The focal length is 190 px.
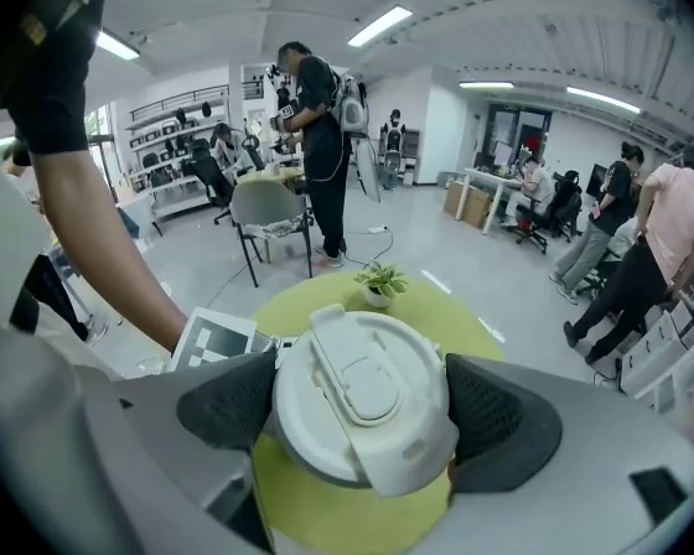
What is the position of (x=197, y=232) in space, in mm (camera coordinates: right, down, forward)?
(-2051, -584, 2160)

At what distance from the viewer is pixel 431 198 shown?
10.346 feet

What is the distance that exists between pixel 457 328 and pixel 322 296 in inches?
11.11

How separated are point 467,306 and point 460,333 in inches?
45.77

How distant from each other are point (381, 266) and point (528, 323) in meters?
1.547

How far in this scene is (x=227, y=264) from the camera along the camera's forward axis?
1642 millimetres

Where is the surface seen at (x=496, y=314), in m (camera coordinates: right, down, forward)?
(1.125, 0.296, 1.165)

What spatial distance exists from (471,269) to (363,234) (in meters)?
1.187

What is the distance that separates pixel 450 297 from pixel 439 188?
4432 mm

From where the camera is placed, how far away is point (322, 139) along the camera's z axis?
909 mm

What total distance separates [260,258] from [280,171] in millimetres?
781

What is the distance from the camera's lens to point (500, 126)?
10.340 feet

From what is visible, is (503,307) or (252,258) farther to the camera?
(252,258)

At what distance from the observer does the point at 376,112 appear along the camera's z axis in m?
3.912

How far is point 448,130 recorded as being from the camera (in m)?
3.281

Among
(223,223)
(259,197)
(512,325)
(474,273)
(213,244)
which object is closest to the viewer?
(259,197)

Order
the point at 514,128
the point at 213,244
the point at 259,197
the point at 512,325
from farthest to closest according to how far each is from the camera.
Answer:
the point at 514,128, the point at 213,244, the point at 512,325, the point at 259,197

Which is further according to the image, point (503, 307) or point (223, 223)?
point (223, 223)

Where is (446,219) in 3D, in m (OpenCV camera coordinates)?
(1.452, -0.835, 2.424)

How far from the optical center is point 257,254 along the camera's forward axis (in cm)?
159.3

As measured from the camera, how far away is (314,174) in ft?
3.467

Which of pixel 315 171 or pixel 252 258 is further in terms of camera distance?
pixel 252 258

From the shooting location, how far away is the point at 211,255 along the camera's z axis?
68.89 inches
